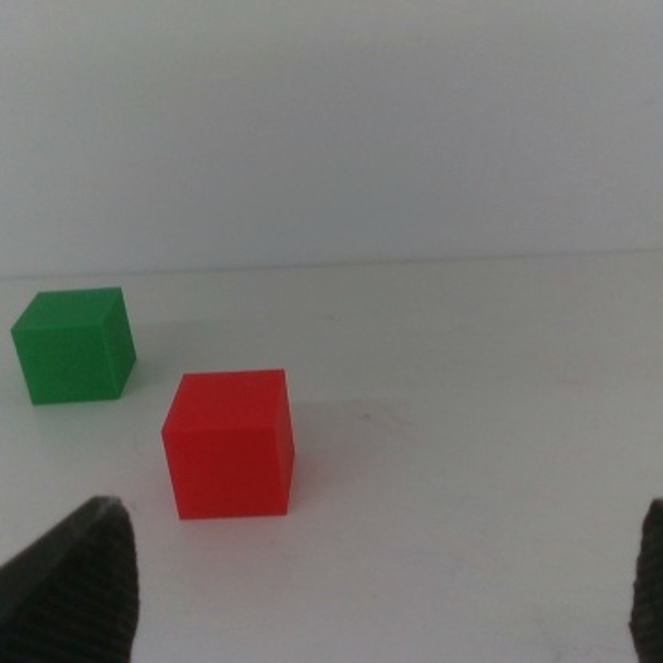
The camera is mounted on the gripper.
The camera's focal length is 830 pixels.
Query: From the camera's view, which side of the green cube at [76, 345] should you push, left or right, to slide it toward the small matte red cube at [229, 446]?
Result: left
Query: If this photo were rotated 180 degrees, which would then sit nearer the bottom edge, the small matte red cube at [229, 446] or the green cube at [76, 345]?
Result: the green cube
Query: Trimming the picture strip by strip from its top, does the small matte red cube at [229, 446] survive longer than the green cube at [76, 345]?
Result: yes
Query: If the camera panned right, would the small matte red cube at [229, 446]'s distance from the centre of the view grow?
Result: yes
